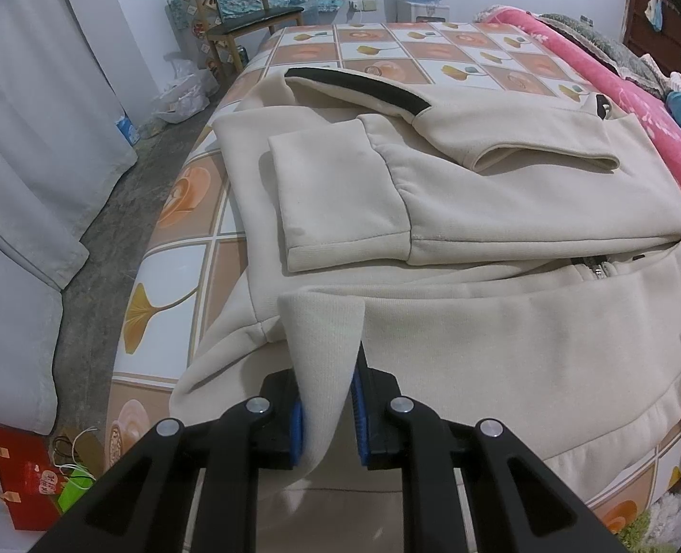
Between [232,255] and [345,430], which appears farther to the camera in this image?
[232,255]

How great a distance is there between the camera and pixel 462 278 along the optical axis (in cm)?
14.0

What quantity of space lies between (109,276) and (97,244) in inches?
9.12

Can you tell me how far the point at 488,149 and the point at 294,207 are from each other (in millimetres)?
129

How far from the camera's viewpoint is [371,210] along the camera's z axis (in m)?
0.153

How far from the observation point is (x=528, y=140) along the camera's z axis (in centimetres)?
16.4

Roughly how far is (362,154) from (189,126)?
1432mm

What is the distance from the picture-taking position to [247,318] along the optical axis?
13.6cm

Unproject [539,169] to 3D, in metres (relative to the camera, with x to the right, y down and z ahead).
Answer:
(0.151, -0.080, 0.174)

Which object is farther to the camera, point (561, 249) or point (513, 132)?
point (513, 132)

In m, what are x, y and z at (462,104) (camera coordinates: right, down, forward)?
(0.095, -0.131, 0.183)

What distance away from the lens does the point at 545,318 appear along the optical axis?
124mm

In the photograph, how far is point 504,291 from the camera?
13.4cm

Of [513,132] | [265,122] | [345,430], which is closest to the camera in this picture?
[345,430]

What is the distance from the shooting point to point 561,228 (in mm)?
139

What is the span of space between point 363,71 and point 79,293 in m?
1.155

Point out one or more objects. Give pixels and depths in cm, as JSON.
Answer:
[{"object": "cream jacket", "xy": [495, 203], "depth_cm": 15.3}]

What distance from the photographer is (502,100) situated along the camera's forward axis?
186 mm
